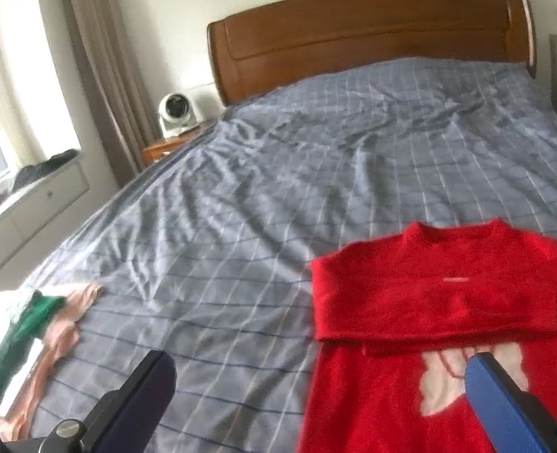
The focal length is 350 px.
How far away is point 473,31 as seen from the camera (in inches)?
55.34

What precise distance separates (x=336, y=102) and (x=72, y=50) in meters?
1.906

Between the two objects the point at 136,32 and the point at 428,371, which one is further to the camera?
the point at 136,32

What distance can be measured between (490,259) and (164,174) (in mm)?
987

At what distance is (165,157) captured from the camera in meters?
1.366

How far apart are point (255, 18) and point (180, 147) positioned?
0.945m

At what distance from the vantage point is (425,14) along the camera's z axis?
1460 millimetres

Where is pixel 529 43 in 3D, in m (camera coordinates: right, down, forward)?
(1.285, -1.029, 1.307)

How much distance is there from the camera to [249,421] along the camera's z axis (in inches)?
12.59

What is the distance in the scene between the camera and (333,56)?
1.723 metres

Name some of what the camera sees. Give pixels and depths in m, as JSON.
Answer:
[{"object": "wooden headboard", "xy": [366, 34], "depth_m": 1.612}, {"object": "grey-blue checked cover", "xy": [350, 152], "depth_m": 0.915}, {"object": "small red sweater", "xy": [440, 422], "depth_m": 0.257}]

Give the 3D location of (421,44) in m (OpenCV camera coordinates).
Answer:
(0.713, -0.974, 1.537)

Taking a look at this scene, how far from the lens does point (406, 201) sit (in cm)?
62.3

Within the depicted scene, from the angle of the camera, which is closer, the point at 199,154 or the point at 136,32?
the point at 199,154

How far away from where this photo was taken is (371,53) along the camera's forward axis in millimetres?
1647

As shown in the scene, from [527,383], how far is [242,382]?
12.26 inches

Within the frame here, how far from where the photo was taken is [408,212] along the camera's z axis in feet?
1.937
